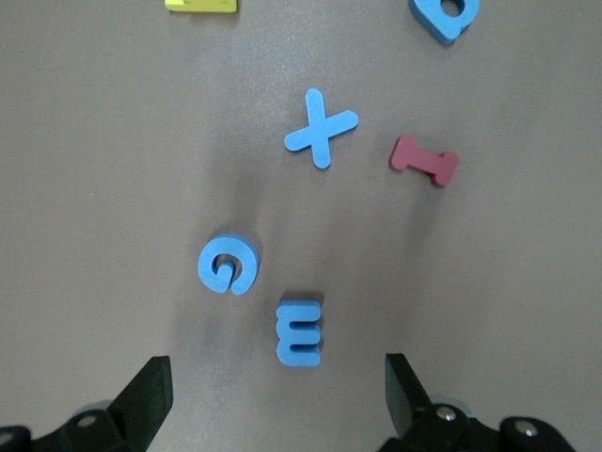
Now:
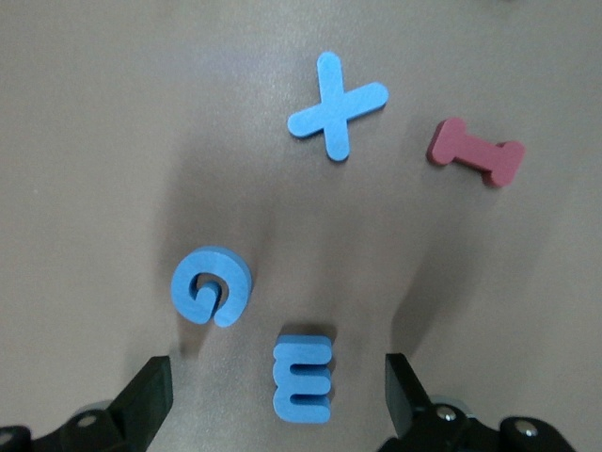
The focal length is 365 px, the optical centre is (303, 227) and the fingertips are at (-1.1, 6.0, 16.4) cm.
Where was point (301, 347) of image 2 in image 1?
[297, 309]
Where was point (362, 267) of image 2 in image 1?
[343, 248]
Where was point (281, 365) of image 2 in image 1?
[282, 322]
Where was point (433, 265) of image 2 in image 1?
[396, 246]
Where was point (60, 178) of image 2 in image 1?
[110, 183]
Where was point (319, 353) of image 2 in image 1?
[311, 313]
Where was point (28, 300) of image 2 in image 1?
[85, 279]
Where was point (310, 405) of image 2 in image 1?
[305, 352]
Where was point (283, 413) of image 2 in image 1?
[284, 359]
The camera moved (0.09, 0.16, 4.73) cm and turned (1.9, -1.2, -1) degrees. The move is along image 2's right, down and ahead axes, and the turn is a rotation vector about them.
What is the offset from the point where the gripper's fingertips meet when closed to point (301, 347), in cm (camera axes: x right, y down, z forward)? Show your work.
In image 1: (297, 309)
Lens distortion: small
Corrected for the turn = (297, 309) rotated by (-1.9, 1.2, 1) degrees = (303, 322)
Parallax in y = 322 - 347 = -25 px
Pixels from centre = 322 - 227 = 95 px
Depth = (focal length * move down - pixels from centre * move ahead) / parallax = (365 * 0.16 - 95 * 4.73) / (-25) = (58.4 - 449.35) / (-25) = -390.95 / (-25) = 15.6 cm
Right of the camera = (x - centre x) * depth / focal length = (301 - 303) * 15.6 / 365 = -0.1 cm
Down from the camera = (y - centre y) * depth / focal length = (347 - 227) * 15.6 / 365 = 5.1 cm
From the fingertips = (right, down, depth) - fingertips = (-0.1, 5.1, 15.6) - (-1.1, 6.0, 16.4) = (1.0, -0.9, -0.8) cm
Between the fingers? yes
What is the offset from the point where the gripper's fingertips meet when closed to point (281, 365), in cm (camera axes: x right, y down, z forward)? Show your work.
In image 1: (282, 322)
Lens distortion: small
Corrected for the turn = (282, 322) rotated by (-1.9, 1.2, 1) degrees = (288, 335)
Parallax in y = 335 - 365 = -30 px
Pixels from centre = 335 - 227 = 108 px
Depth = (focal length * move down - pixels from centre * move ahead) / parallax = (365 * 0.16 - 108 * 4.73) / (-30) = (58.4 - 510.84) / (-30) = -452.44 / (-30) = 15.1 cm
Right of the camera = (x - centre x) * depth / focal length = (281 - 303) * 15.1 / 365 = -0.9 cm
Down from the camera = (y - centre y) * depth / focal length = (365 - 227) * 15.1 / 365 = 5.7 cm
From the fingertips = (right, down, depth) - fingertips = (-0.9, 5.7, 15.1) - (-1.1, 6.0, 16.4) = (0.2, -0.3, -1.3) cm
Between the fingers? yes
